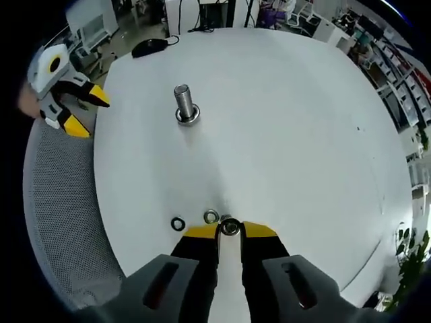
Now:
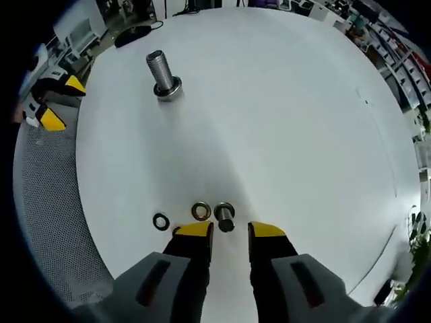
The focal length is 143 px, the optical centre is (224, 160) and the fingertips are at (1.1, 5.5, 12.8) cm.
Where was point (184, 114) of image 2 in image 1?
[200, 138]
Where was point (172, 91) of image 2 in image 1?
[192, 119]
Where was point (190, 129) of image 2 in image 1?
[205, 152]
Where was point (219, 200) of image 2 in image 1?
[225, 210]
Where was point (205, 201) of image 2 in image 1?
[215, 210]
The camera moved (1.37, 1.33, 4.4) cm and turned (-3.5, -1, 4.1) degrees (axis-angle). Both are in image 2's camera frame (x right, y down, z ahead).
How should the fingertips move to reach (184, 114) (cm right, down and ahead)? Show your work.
Match in image 1: (200, 138)
Lens distortion: too large to triangulate
Depth ≈ 15.6 cm
Right of the camera ≈ -4.7 cm
Down from the camera ≈ -5.4 cm
Offset = (right, down, depth) − fingertips = (-4.7, -5.4, 15.6) − (1.1, 5.5, 12.8) = (-5.8, -10.9, 2.8) cm
Between the fingers? no
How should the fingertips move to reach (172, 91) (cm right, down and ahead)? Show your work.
Match in image 1: (192, 119)
Lens distortion: too large to triangulate
Depth ≈ 14.4 cm
Right of the camera ≈ -6.0 cm
Down from the camera ≈ -8.0 cm
Offset = (right, down, depth) − fingertips = (-6.0, -8.0, 14.4) − (1.1, 5.5, 12.8) = (-7.1, -13.5, 1.6) cm
Between the fingers? no
